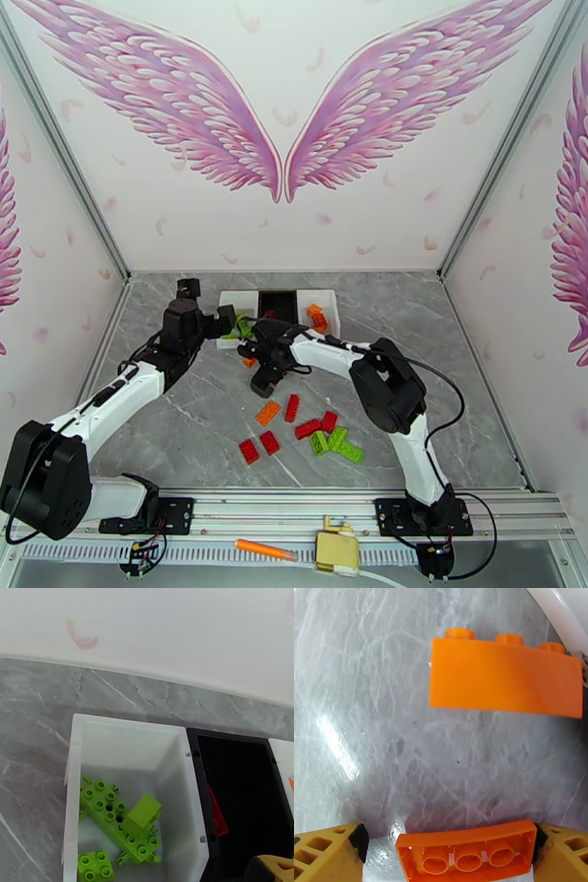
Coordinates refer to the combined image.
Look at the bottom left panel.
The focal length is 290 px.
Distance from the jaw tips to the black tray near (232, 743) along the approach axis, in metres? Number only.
0.225
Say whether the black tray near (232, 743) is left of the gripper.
No.
